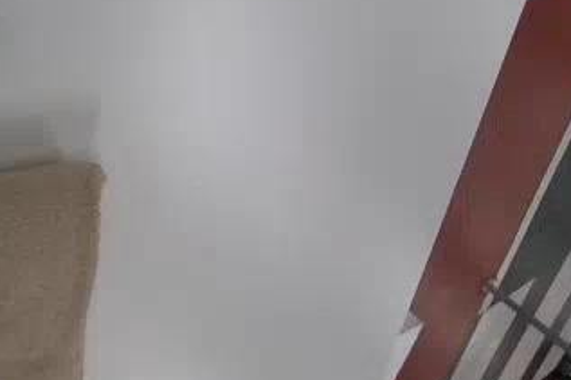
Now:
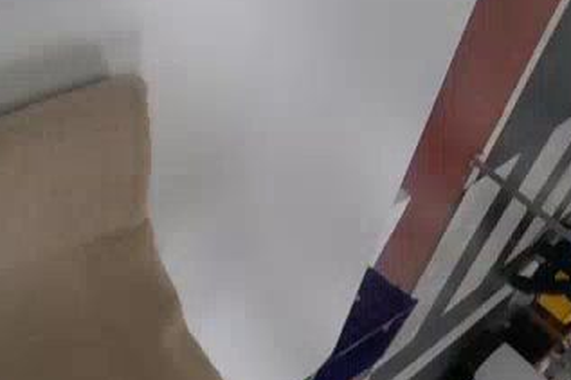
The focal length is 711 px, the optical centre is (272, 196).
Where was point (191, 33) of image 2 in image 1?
[176, 168]
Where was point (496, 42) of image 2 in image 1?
[505, 168]
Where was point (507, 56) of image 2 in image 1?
[516, 182]
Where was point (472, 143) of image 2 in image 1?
[485, 267]
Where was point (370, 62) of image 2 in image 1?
[365, 194]
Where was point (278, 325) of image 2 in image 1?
out of view
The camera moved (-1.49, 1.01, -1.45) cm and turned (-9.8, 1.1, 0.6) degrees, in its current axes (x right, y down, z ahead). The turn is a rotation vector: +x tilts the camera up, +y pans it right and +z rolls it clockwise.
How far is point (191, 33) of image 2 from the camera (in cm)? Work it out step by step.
Same point in image 1: (176, 168)
Lens distortion: small
Corrected for the turn = (176, 168) rotated by (9.8, -1.1, -0.6) degrees = (159, 45)
Parallax in x = 159 − 191 = -32 px
Pixels from centre = 159 − 272 = -113 px
Depth = (focal length × move right − pixels from centre × move ahead) / parallax = (711 × (-1.49) − (-113) × (-1.45)) / (-32) = (-1059.39 − 163.85) / (-32) = -1223.24 / (-32) = 38.2 cm
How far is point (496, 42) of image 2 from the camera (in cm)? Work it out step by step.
Same point in image 1: (505, 168)
Lens distortion: small
Corrected for the turn = (505, 168) rotated by (9.8, -1.1, -0.6) degrees = (494, 42)
Parallax in x = 494 − 496 = -2 px, too small to triangulate
Depth ≈ 294.5 cm
